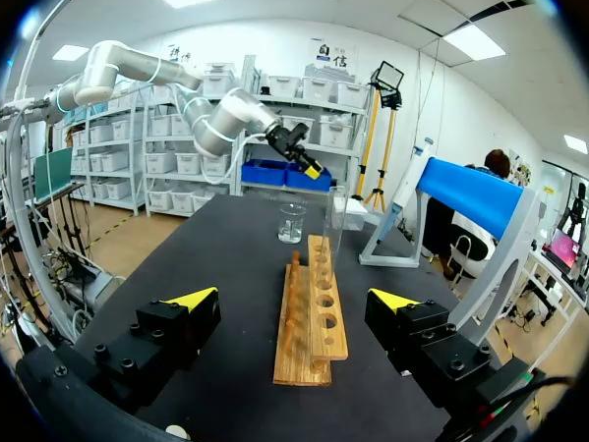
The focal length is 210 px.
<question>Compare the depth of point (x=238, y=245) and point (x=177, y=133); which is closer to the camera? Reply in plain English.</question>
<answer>Point (x=238, y=245), it seems.</answer>
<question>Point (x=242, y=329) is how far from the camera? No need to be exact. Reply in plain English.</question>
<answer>Somewhere near 0.26 m.</answer>
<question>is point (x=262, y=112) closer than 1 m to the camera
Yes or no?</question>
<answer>Yes.</answer>
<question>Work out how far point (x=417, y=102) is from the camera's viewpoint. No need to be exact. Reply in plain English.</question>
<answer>It's 1.99 m away.</answer>
